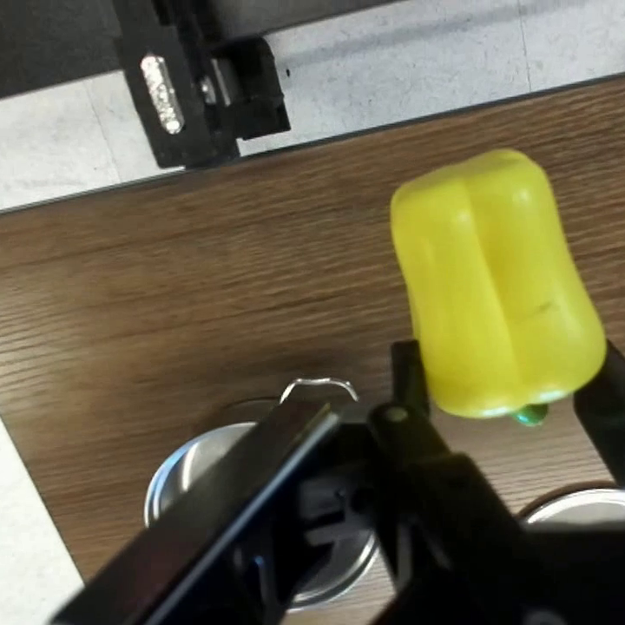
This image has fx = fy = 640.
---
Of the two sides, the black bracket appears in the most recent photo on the left.
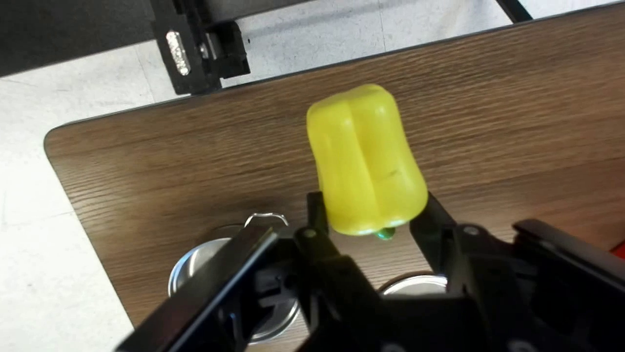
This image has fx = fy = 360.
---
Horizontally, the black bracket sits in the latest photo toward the left.
